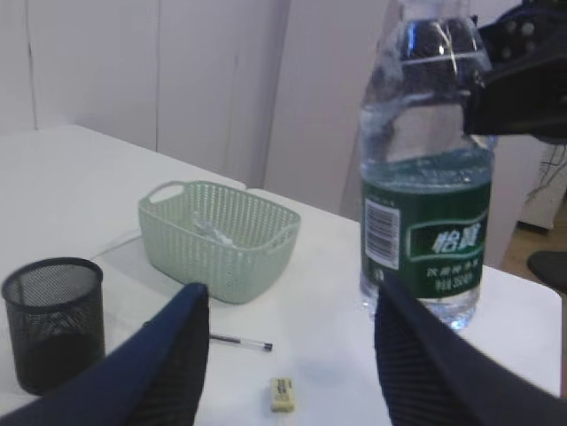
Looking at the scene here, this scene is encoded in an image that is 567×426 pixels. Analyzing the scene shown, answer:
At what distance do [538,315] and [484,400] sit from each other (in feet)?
2.238

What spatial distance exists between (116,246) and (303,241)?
0.298 m

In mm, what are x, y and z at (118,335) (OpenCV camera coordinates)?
(-185, 154, 491)

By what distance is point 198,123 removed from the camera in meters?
1.590

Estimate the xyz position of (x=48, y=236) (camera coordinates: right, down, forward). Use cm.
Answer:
(-35.5, 5.8, 66.1)

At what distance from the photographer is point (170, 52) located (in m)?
1.371

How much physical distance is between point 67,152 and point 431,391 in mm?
1054

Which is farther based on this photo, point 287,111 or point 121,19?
point 287,111

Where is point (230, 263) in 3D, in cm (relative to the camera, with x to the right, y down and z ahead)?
(-6.4, 7.8, 52.4)

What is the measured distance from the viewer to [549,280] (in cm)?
204.6

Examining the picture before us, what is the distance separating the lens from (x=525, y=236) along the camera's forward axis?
2506 millimetres

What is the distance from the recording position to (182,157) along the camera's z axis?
5.182ft

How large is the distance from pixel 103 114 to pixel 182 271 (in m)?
0.835

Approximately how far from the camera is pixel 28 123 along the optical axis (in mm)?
1071

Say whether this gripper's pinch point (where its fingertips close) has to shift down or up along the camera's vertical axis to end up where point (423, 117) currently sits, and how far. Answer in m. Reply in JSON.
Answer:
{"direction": "up", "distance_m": 0.067}

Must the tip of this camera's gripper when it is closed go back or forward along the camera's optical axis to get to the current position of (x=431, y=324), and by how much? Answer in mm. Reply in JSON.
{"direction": "back", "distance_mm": 27}

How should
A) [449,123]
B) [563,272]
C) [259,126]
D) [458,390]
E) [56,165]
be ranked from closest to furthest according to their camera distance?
[458,390], [449,123], [56,165], [259,126], [563,272]

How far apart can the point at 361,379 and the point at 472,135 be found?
0.361m

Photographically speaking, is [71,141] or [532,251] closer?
[71,141]

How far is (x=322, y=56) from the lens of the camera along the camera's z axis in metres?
1.820

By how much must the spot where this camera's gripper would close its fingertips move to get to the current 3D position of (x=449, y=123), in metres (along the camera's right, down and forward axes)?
(0.069, -0.064, 0.069)

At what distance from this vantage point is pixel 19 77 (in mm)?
1016

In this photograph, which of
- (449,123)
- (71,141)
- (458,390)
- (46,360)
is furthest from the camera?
(71,141)

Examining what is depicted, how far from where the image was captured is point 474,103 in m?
0.188

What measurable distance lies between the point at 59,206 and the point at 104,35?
608mm

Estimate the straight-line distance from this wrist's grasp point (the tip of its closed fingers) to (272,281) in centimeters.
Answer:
48.1

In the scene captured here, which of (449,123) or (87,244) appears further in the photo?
(87,244)
